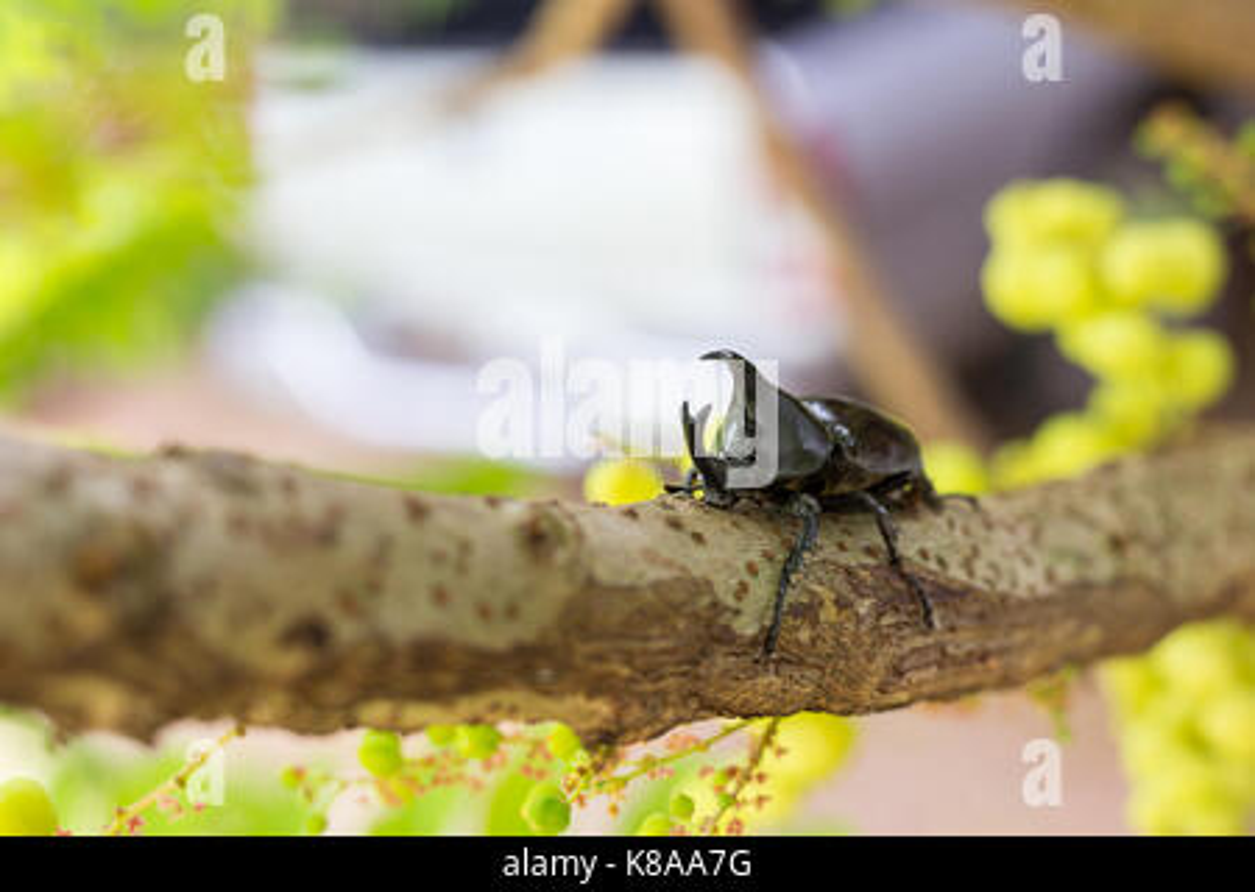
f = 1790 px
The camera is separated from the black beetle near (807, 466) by 11.1 in.
